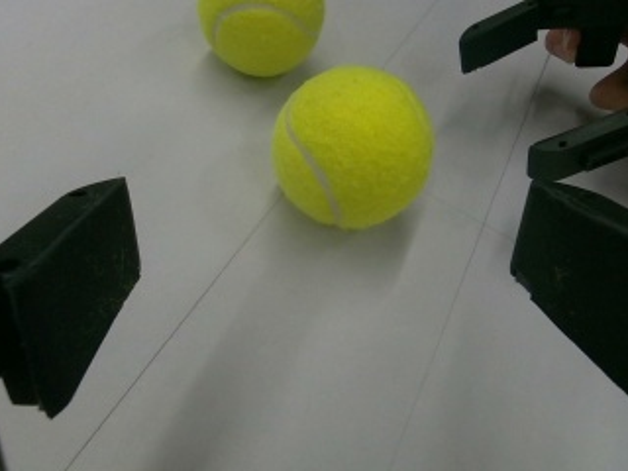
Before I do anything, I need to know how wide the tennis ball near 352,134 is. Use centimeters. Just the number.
6.3

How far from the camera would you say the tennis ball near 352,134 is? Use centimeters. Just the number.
15.0

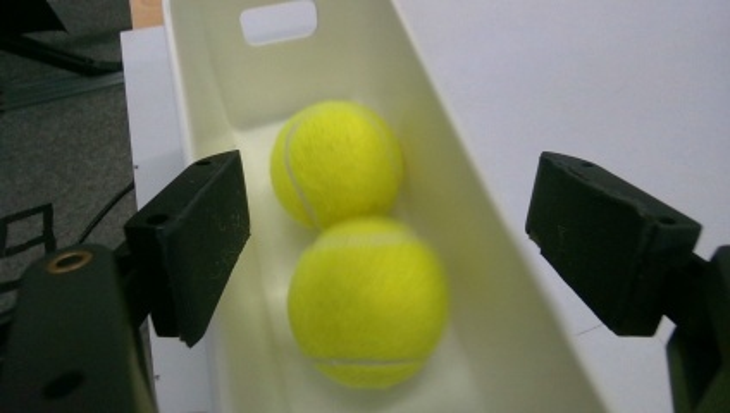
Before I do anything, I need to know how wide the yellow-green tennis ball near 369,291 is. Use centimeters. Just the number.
6.5

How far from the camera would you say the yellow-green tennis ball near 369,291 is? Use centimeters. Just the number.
13.9

